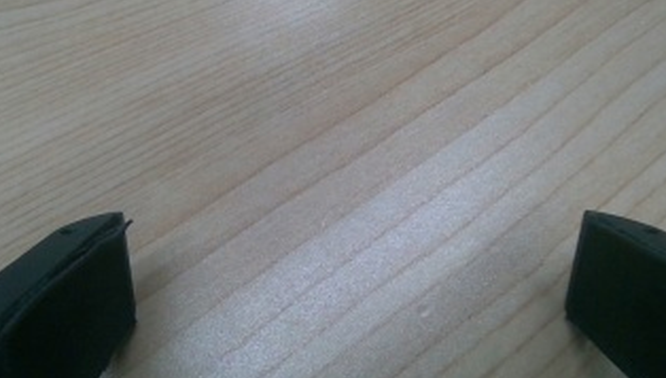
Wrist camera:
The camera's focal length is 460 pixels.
From the lens, the spot at pixel (361, 102) is about 123 millimetres away.
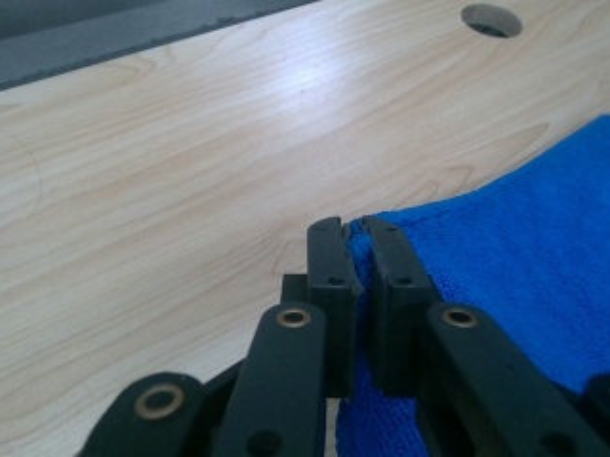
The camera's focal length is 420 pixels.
From the lens, the spot at pixel (254, 320) is about 176 millimetres away.
